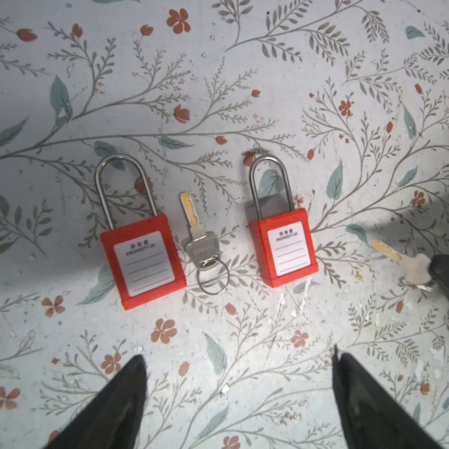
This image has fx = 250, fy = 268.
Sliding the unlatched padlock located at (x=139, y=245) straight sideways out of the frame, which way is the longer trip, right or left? right
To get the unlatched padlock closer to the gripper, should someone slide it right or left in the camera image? right
